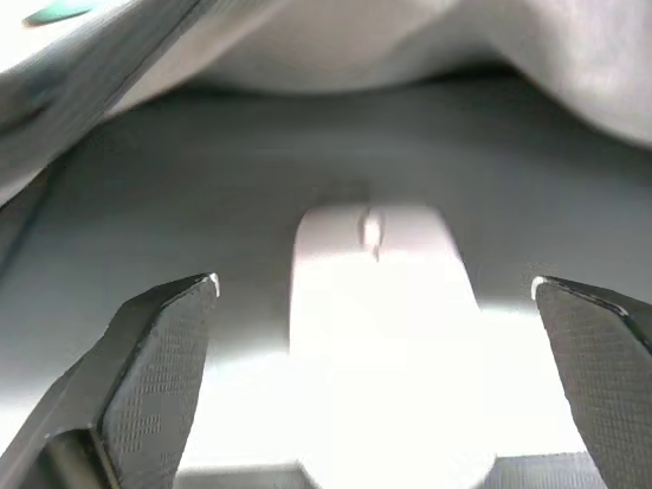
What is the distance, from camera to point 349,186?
0.235 metres

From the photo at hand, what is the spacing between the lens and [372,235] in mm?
179

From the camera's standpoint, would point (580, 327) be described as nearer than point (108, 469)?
No

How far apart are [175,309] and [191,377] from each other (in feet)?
0.047

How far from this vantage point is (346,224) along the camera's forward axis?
188mm

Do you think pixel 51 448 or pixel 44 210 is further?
pixel 44 210

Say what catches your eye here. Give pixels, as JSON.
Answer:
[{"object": "white mouse", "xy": [385, 339]}]

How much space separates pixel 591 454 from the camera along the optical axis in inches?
3.37

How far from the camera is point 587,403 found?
0.283ft

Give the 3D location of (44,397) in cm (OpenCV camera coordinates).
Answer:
(-4.0, 2.2, 6.6)

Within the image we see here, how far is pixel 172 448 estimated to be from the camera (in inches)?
3.10

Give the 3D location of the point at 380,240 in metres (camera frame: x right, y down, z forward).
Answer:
(0.021, -0.001, 0.178)

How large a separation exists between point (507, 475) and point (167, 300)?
4.20 inches

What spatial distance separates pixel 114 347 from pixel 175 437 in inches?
0.81

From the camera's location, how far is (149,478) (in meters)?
0.070

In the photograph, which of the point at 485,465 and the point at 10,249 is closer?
the point at 485,465

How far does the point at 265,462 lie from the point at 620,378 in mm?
107

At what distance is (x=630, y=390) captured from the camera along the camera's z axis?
0.073m
